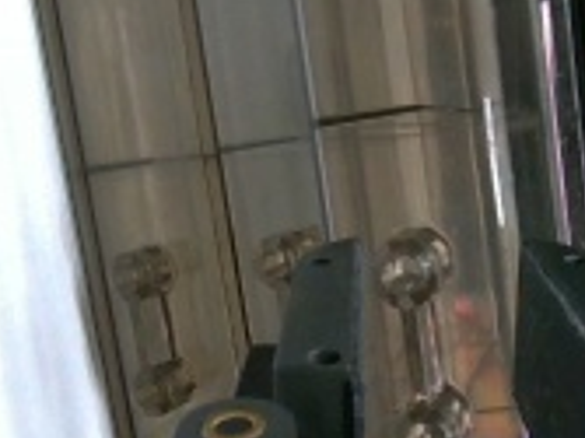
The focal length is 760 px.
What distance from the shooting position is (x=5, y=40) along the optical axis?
0.548ft

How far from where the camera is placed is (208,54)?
6.02 inches

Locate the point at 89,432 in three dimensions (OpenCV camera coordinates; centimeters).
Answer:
(-4.5, 4.8, 17.5)

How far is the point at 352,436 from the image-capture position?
0.073 m

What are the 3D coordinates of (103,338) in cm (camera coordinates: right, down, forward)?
(-4.3, 2.7, 17.9)

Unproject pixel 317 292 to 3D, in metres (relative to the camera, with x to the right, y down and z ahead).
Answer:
(0.003, 0.009, 0.089)

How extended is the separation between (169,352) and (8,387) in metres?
0.032

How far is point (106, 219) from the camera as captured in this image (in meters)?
0.174

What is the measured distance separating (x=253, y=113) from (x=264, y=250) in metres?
0.027

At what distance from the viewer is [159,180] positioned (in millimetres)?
167

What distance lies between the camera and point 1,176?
162 millimetres

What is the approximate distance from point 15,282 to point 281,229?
57mm

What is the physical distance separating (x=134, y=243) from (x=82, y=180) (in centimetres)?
1.9

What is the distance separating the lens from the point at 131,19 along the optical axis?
6.47 inches

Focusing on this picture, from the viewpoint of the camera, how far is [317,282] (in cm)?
9.2

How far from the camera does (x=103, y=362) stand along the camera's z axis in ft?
0.590

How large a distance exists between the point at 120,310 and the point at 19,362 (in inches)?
0.95
